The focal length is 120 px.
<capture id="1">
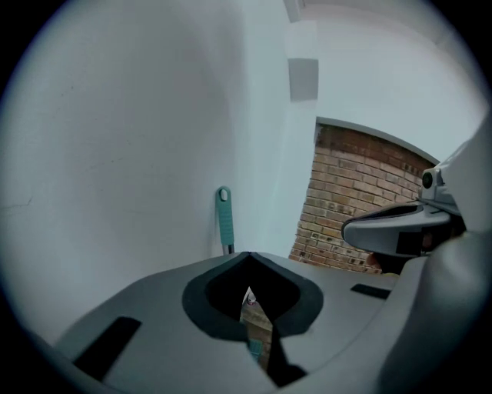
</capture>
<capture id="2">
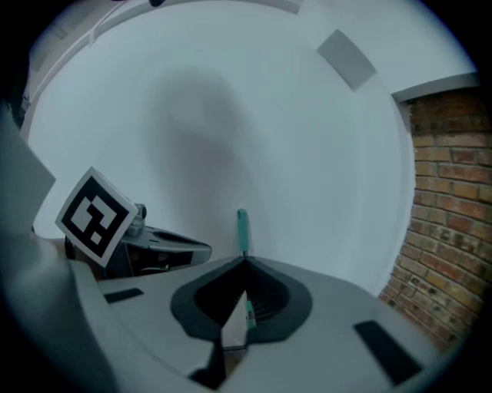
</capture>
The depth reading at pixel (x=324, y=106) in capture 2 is 27.0 cm.
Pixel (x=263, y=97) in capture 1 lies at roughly 23.3 cm from the camera.
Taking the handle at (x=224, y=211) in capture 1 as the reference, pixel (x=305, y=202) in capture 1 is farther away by 55.2 cm.
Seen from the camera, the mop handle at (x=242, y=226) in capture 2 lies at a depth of 26.1 cm.
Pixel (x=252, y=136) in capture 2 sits 25.0 cm from the camera.
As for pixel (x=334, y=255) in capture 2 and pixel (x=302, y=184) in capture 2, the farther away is pixel (x=334, y=255) in capture 2.
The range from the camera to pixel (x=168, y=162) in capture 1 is 9.6 cm.
